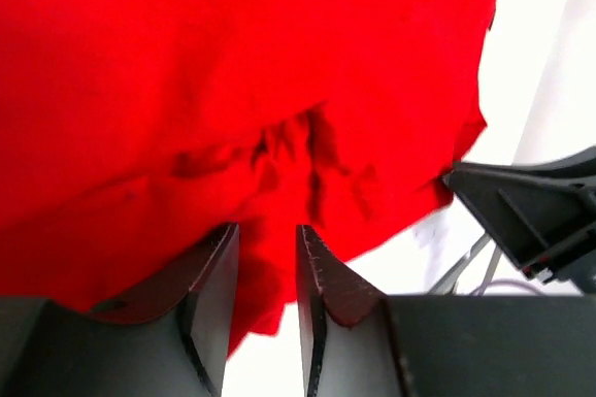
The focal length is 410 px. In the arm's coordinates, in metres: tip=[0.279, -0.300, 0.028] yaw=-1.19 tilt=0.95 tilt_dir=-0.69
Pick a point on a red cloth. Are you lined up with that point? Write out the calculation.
Red cloth: pixel (162, 88)
Where the gripper would land if lowered straight down: (254, 227)
Error right in the image ≈ -0.030 m
Error up in the image ≈ 0.059 m
Image right, in the arm's axes = (cos(yaw), sin(yaw)) = (cos(-1.19), sin(-1.19)) = (0.372, -0.928)
Image up, in the arm's axes = (-sin(yaw), cos(yaw)) = (0.928, 0.372)
Move = error right × image right + error up × image up = -0.030 × (0.372, -0.928) + 0.059 × (0.928, 0.372) = (0.044, 0.050) m
Goal = tip + move = (0.279, -0.300) + (0.044, 0.050) = (0.323, -0.250) m
Distance to move = √(0.044² + 0.050²) = 0.067 m
Lined up (within 0.02 m)? 0.067 ≥ 0.02, so no
